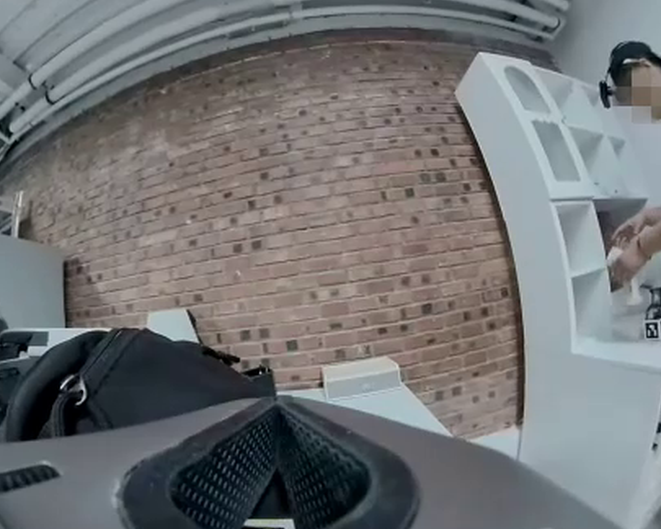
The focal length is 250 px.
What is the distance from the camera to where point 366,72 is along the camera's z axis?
1112 millimetres

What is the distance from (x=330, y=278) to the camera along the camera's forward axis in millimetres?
957

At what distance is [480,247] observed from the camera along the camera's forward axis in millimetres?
1013

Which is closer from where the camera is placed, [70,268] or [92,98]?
[70,268]

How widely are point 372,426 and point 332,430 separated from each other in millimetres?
16

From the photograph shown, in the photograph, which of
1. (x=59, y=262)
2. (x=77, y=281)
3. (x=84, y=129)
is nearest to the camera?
(x=59, y=262)

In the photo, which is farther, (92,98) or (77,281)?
(92,98)

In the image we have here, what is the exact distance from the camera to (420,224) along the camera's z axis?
3.312 feet

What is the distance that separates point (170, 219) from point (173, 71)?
1.01 metres

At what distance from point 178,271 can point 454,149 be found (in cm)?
135.2

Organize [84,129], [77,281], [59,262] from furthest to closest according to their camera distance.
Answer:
[84,129] > [77,281] > [59,262]

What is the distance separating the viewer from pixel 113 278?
89.2cm

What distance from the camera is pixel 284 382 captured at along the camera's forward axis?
0.89 m

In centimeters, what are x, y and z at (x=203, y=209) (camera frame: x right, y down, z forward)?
(-54.4, -24.6, 96.4)

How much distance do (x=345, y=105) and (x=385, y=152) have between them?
30.8 cm

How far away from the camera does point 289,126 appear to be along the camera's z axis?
104.1 centimetres

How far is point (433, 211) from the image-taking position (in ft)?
3.35

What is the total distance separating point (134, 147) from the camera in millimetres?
993

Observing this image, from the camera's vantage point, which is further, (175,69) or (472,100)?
(175,69)

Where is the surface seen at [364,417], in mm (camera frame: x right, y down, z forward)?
(16, 61, 91)

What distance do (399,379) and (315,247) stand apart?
56.3 cm

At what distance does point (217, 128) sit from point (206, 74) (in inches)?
17.37

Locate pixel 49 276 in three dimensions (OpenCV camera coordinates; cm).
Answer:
(-135.0, 4.5, 72.4)
